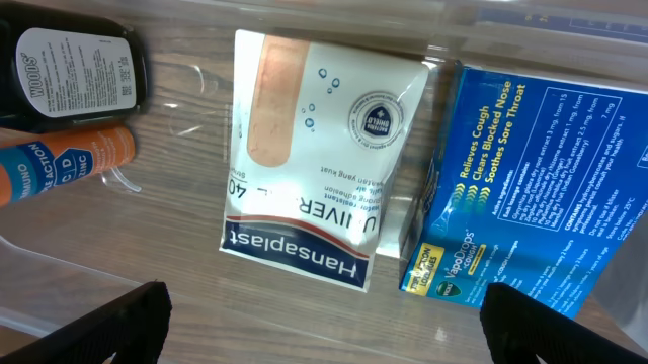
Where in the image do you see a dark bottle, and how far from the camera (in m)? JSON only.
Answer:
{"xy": [70, 66], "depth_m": 0.149}

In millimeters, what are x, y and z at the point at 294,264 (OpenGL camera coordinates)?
(-13, -40, -156)

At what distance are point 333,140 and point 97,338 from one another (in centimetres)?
9.8

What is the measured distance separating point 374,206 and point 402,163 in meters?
0.05

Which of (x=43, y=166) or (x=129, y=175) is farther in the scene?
(x=129, y=175)

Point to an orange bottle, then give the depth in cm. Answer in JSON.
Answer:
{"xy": [61, 166], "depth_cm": 16.0}

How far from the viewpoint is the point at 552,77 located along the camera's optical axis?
0.370 feet

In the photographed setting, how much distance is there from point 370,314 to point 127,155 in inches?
7.20

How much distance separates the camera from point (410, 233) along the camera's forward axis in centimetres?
17.5

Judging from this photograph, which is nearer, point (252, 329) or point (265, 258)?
point (265, 258)

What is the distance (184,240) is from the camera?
0.22 meters

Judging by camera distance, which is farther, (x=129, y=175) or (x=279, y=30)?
(x=129, y=175)

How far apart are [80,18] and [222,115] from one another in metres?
0.08

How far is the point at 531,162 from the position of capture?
0.12 meters

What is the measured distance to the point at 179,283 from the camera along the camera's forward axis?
23.7cm

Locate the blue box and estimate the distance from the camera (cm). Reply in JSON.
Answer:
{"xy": [536, 182], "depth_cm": 12.6}

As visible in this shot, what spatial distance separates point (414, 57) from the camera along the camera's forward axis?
0.16m

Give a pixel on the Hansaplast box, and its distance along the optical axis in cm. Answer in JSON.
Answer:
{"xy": [315, 152], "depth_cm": 13.8}

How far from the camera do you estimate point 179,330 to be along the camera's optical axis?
25.2 cm

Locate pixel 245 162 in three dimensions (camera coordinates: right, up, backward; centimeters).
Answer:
(-3.4, 0.8, -14.8)

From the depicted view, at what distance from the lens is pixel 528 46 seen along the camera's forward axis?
5.90 inches
